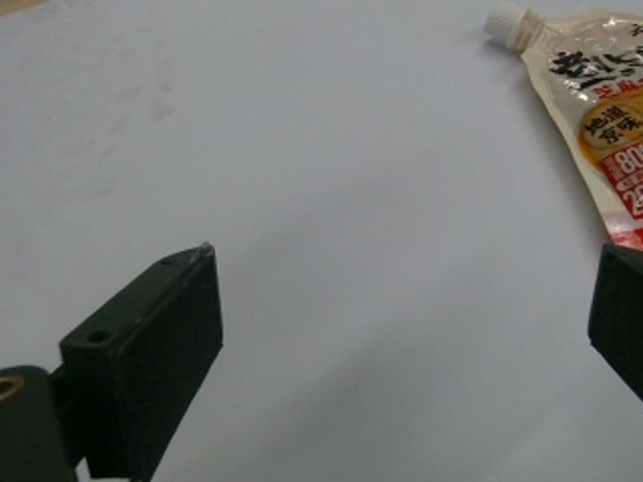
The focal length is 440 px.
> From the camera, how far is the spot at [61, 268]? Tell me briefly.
About 7.4 inches from the camera.
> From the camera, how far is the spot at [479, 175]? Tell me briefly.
About 7.1 inches from the camera.
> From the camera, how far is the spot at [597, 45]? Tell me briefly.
About 8.1 inches from the camera.
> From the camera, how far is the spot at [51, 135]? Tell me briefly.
About 9.5 inches from the camera.
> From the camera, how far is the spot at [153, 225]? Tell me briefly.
About 7.6 inches from the camera.
